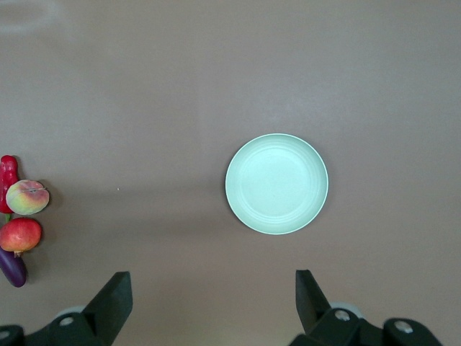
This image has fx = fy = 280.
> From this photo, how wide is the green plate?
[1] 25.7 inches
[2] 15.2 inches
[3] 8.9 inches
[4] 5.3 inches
[3]
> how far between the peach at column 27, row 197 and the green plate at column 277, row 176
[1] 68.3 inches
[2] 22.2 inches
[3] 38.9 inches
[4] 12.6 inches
[2]
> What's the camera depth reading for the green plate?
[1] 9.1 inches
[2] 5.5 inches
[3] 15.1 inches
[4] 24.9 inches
[4]
